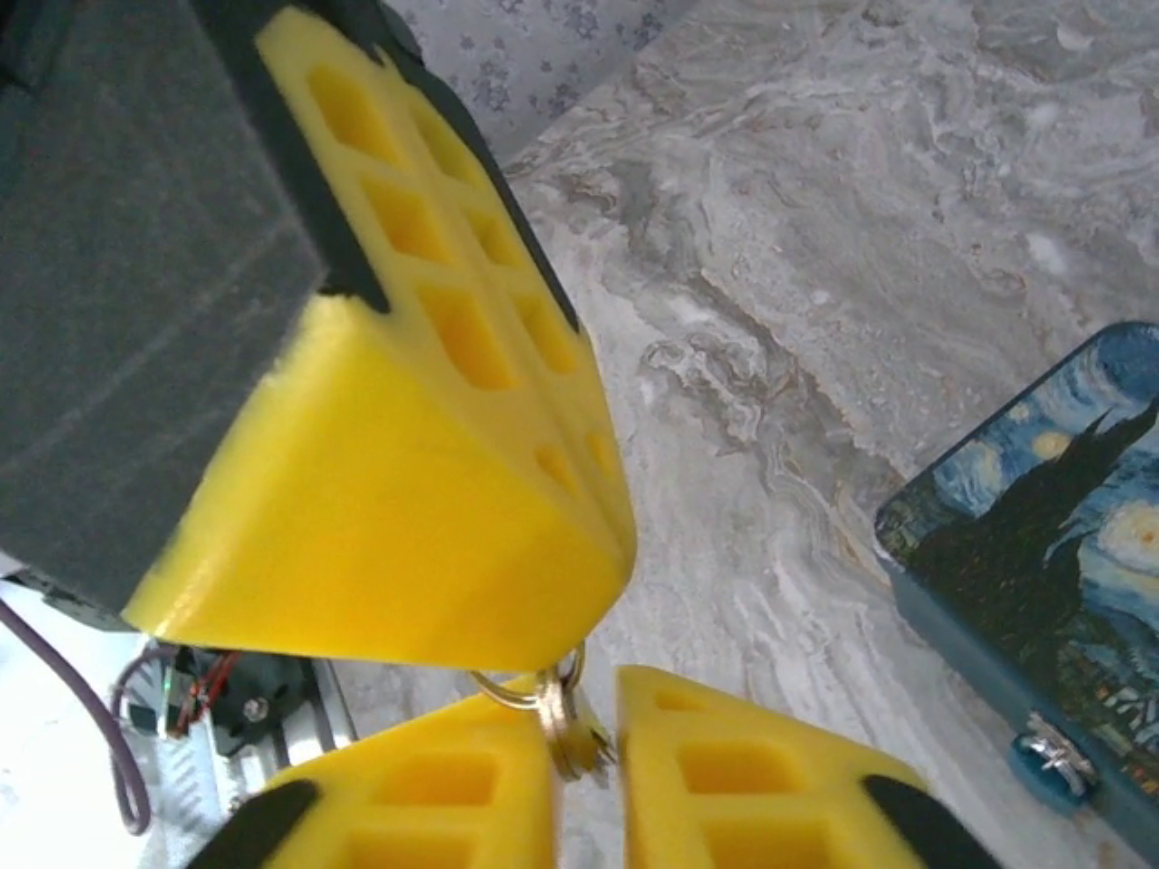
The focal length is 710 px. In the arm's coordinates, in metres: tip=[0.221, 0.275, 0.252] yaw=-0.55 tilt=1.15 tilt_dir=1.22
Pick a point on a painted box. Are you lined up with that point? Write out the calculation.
Painted box: pixel (1033, 578)
Where the gripper would land, going straight down: (589, 703)
Offset right in the image ~ 0.085 m
Offset up in the image ~ 0.071 m
Image right, in the arm's axes = (cos(yaw), sin(yaw)) = (cos(-0.55), sin(-0.55)) = (0.853, -0.523)
Image up, in the arm's axes = (-sin(yaw), cos(yaw)) = (0.523, 0.853)
Move = offset right * image right + offset up * image up = 0.085 * (0.853, -0.523) + 0.071 * (0.523, 0.853) = (0.110, 0.016) m
New position = tip + move = (0.221, 0.275) + (0.110, 0.016) = (0.331, 0.291) m
Distance to move = sqrt(0.110**2 + 0.016**2) = 0.111 m
Lined up (within 0.02 m)? 0.111 >= 0.02, so no
